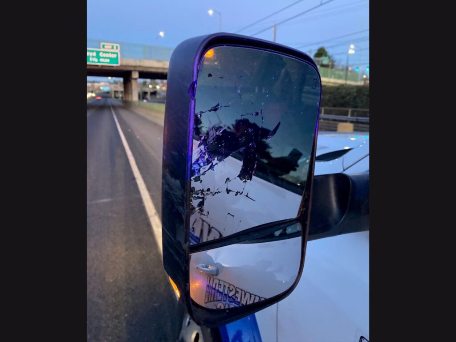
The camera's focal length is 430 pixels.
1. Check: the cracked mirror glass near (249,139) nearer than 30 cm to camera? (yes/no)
No.
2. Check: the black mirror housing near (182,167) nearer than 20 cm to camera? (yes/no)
No.
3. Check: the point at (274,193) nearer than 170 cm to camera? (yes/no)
Yes.
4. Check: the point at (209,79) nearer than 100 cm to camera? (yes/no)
Yes.
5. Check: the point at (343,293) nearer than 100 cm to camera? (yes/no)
Yes.
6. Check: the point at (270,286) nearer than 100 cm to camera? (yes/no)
Yes.
